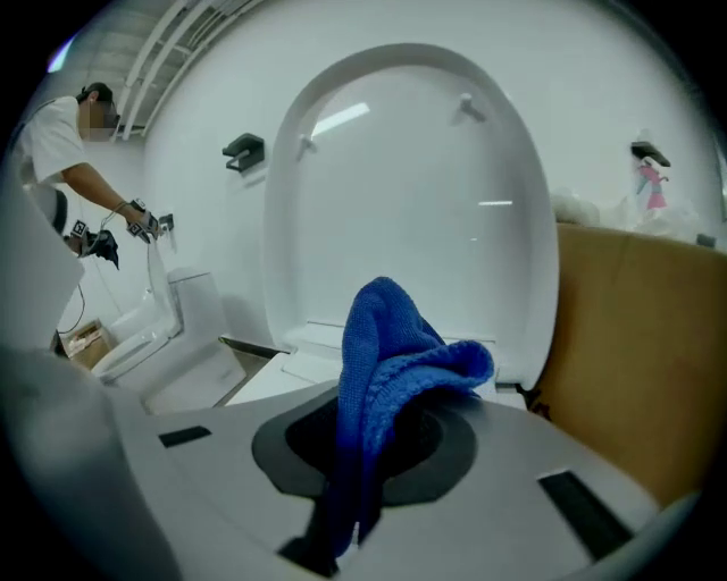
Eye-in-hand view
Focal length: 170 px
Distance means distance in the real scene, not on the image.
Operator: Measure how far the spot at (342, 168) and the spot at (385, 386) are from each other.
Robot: 29.1 cm
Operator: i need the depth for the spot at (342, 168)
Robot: 23.2 cm
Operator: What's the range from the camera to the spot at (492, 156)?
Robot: 15.2 cm
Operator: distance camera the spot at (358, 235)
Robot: 24.4 cm
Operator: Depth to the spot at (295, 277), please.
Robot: 30.0 cm
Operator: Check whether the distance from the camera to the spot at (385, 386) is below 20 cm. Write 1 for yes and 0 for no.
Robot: 1
